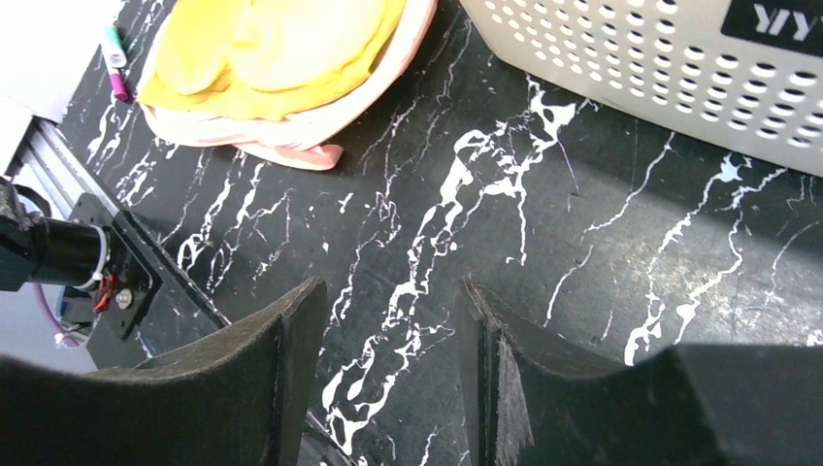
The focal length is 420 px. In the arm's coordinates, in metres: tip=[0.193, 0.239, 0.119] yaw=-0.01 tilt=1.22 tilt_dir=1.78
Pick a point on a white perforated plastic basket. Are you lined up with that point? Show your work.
White perforated plastic basket: at (641, 53)
Spot straight below the gripper: (485, 312)
Gap right in the image ≈ 0.091 m
Gap up in the image ≈ 0.085 m
Image right, in the arm's axes = (cos(yaw), sin(yaw)) = (cos(-0.01), sin(-0.01)) = (1.000, -0.010)
Image up, in the arm's axes = (-sin(yaw), cos(yaw)) = (0.010, 1.000)
Move = gap right × image right + gap up × image up = 0.091 × (1.000, -0.010) + 0.085 × (0.010, 1.000) = (0.092, 0.084) m
Target = tip + move = (0.193, 0.239) + (0.092, 0.084) = (0.285, 0.323) m
Distance to move = √(0.092² + 0.084²) = 0.125 m
Lined up (within 0.02 m)? 0.125 ≥ 0.02, so no
